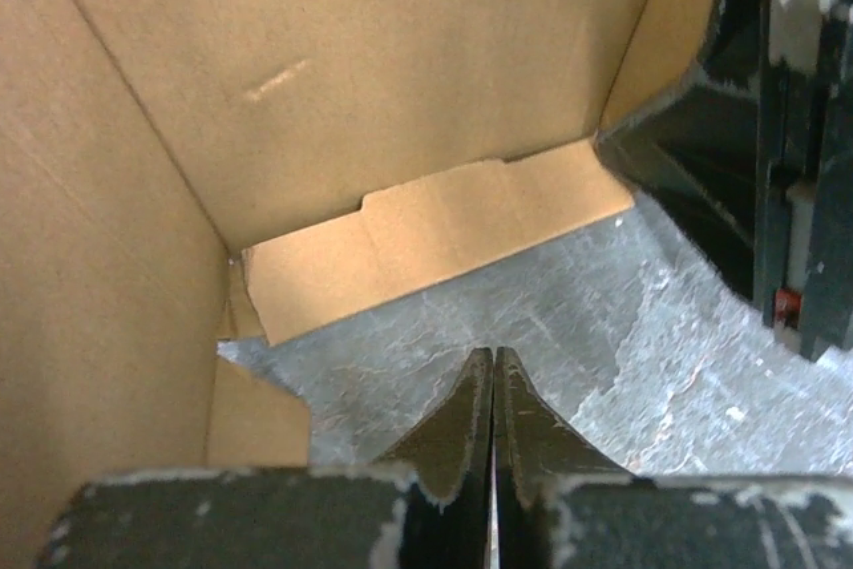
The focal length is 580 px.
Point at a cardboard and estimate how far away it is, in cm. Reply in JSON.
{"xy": [436, 226], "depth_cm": 18.2}
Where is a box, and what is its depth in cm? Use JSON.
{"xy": [318, 126], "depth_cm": 14.5}
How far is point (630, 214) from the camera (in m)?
0.203
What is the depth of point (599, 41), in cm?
16.6
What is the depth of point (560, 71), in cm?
16.9
